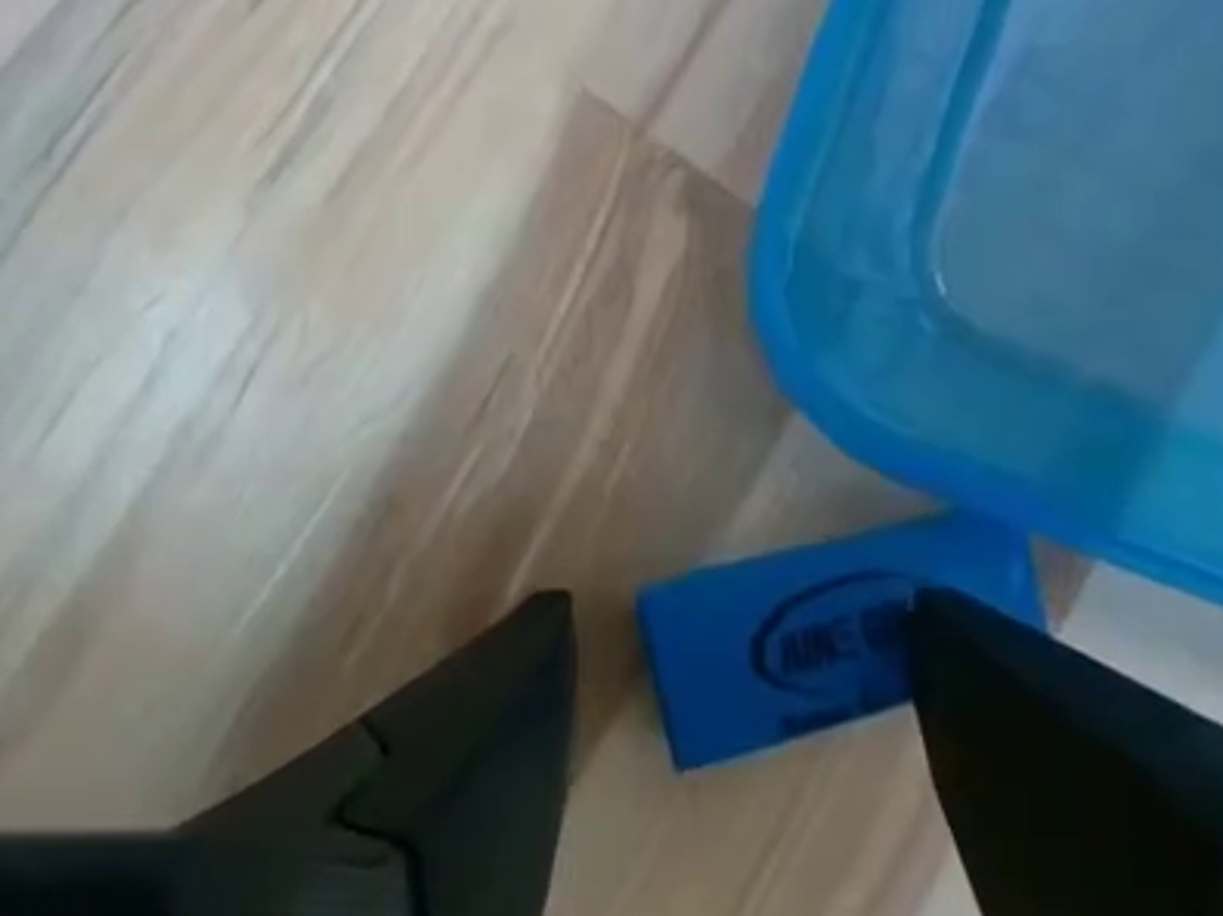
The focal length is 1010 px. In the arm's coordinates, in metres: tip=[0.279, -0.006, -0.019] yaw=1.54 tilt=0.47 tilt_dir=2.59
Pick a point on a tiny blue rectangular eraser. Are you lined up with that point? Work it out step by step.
Tiny blue rectangular eraser: pixel (834, 639)
Where the gripper would land: (734, 636)
Offset right in the picture ~ 0.009 m
Offset up in the picture ~ 0.000 m
Picture right, in the arm's axes = (cos(yaw), sin(yaw)) = (cos(1.54), sin(1.54)) = (0.031, 1.000)
Picture up, in the arm's axes = (-sin(yaw), cos(yaw)) = (-1.000, 0.031)
Move = offset right * picture right + offset up * picture up = 0.009 * (0.031, 1.000) + 0.000 * (-1.000, 0.031) = (0.000, 0.009) m
Target = tip + move = (0.279, -0.006) + (0.000, 0.009) = (0.279, 0.003) m
Distance to move = sqrt(0.000**2 + 0.009**2) = 0.009 m
Lined up (within 0.02 m)? 0.009 < 0.02, so yes
